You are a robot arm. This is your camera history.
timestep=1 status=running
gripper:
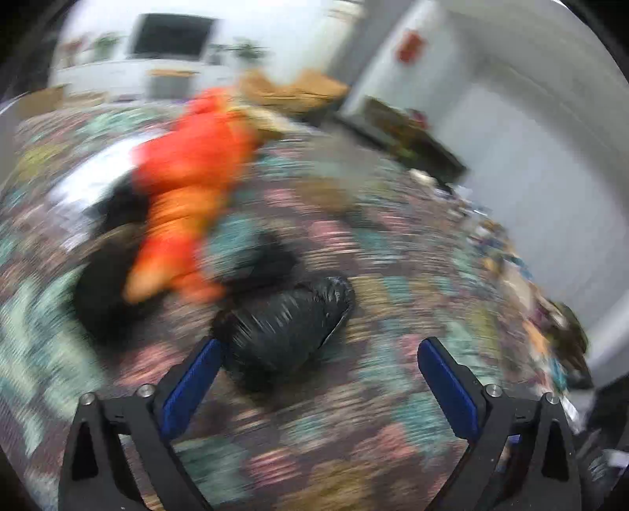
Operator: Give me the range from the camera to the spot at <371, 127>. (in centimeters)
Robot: 205.8 cm
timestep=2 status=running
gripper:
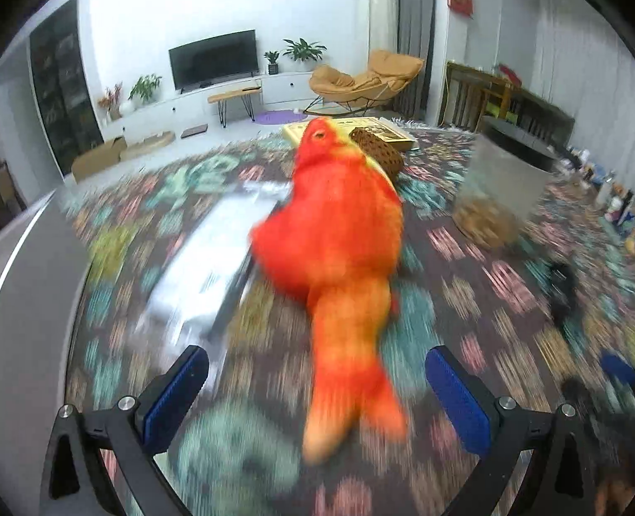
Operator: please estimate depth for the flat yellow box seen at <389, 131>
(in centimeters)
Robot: 36.3 cm
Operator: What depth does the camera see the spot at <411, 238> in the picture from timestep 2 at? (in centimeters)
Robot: 21.9 cm
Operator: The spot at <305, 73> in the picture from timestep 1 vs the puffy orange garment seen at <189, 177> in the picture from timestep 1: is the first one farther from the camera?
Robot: Yes
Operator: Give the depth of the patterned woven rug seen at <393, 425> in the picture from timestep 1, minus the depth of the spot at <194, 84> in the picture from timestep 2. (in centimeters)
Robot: -178.6 cm
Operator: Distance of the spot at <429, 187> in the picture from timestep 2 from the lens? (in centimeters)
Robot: 28.0 cm
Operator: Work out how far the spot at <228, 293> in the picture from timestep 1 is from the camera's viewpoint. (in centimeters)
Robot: 15.9 cm
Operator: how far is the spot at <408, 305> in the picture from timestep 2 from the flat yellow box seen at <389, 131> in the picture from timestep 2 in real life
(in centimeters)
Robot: 30.7 cm
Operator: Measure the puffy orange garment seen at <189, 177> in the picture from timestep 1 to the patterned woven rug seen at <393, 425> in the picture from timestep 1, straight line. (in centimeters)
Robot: 24.7 cm
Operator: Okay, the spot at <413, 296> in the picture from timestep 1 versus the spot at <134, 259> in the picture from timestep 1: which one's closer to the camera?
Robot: The spot at <134, 259> in the picture from timestep 1
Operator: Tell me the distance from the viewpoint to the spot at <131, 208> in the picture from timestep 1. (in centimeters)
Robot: 12.9 cm
